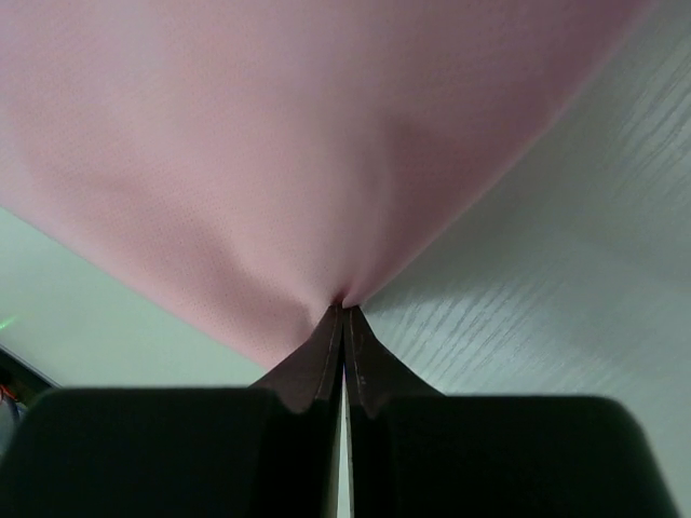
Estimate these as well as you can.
Q1. Could you check which is nearer to the camera, the surface at (664, 110) or the surface at (655, 363)?
A1. surface at (664, 110)

Q2. Could you check which is nearer to the camera, the surface at (154, 24) or the surface at (54, 151)?
A2. surface at (154, 24)

Q3. Could you check which is nearer to the camera, the surface at (127, 100) or the surface at (544, 266)?
A3. surface at (544, 266)

Q4. Tell me if the surface at (387, 214) is nearer to the camera than 3 inches. (yes/no)
A4. No.

Q5. Could you work out the distance between the surface at (664, 110) and the surface at (54, 151) in inches? Just the number.
A5. 8.9

